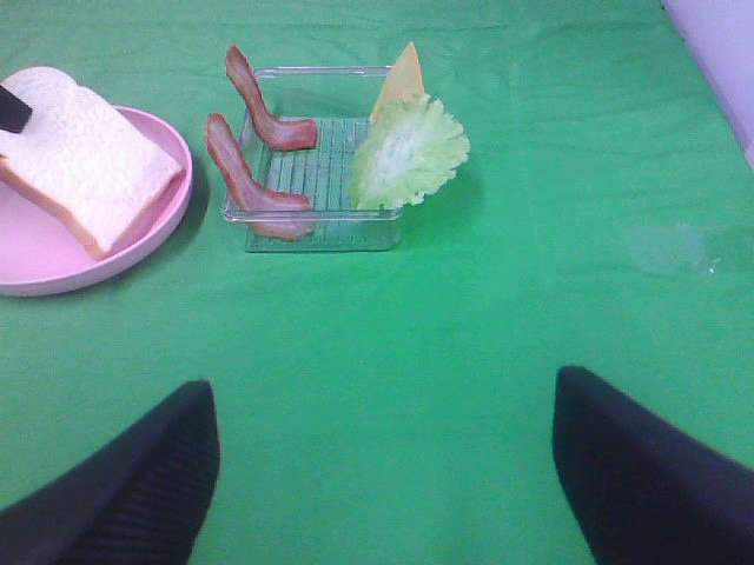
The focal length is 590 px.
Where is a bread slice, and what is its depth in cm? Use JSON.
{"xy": [79, 161], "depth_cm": 46.7}
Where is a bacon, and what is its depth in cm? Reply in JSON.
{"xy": [280, 134], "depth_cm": 53.3}
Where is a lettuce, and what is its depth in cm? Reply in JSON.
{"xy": [412, 152], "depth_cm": 44.9}
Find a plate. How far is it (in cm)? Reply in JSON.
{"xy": [43, 259], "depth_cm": 44.6}
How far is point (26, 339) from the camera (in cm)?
41.1
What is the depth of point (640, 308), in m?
0.421
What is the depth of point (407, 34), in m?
0.665
